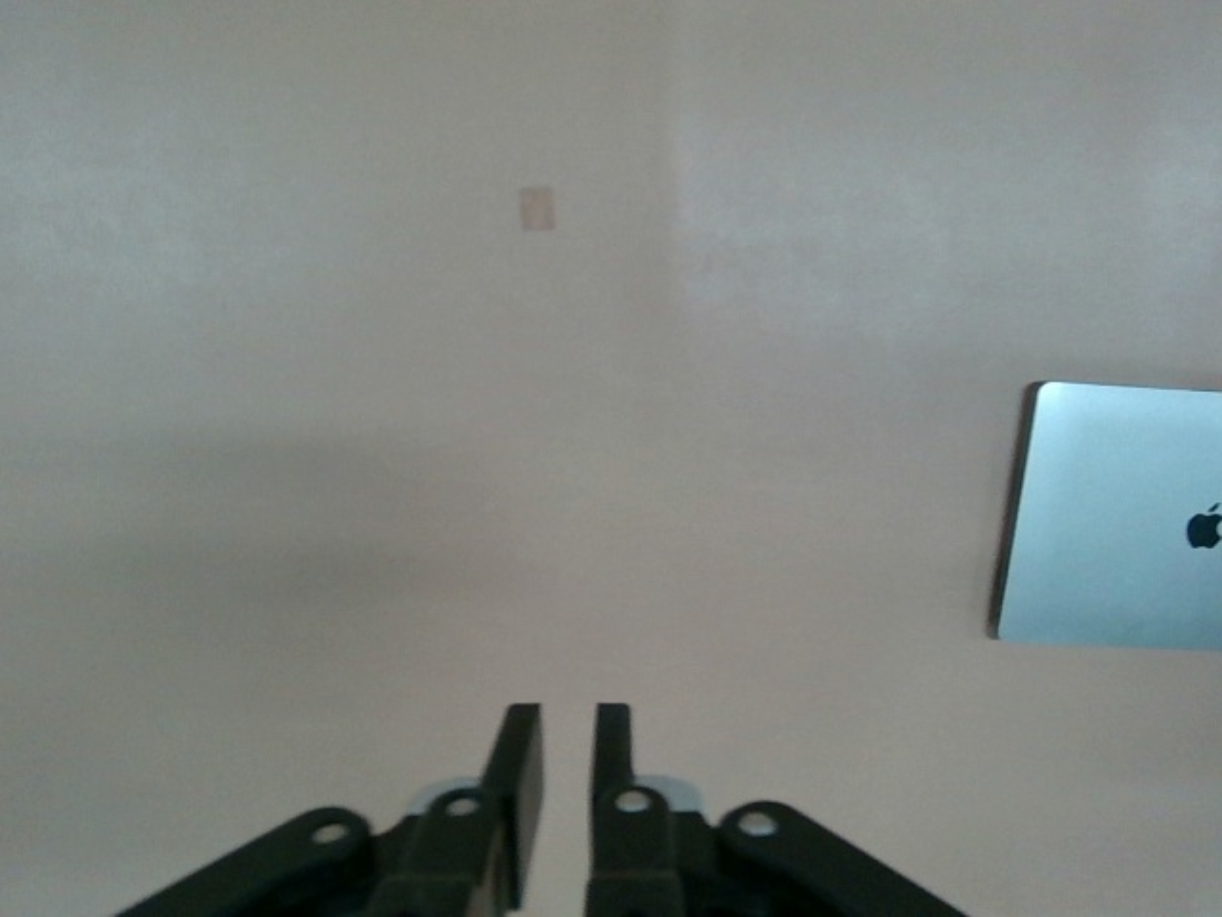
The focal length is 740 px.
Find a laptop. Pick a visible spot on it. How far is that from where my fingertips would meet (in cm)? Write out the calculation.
Where the fingertips would meet: pixel (570, 746), depth ≈ 16.4 cm
Laptop: pixel (1114, 535), depth ≈ 58.0 cm
Forward = object depth - fingertip depth = 58.0 - 16.4 = 41.6 cm
Right of the fingertips ≈ 40.4 cm
Down from the fingertips ≈ -0.8 cm
Total distance = sqrt(forward^2 + right^2 + down^2) = sqrt(41.6^2 + 40.4^2 + (-0.8)^2) = 58.0 cm
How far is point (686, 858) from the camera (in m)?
0.11
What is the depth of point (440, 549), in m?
0.57
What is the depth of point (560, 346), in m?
0.54
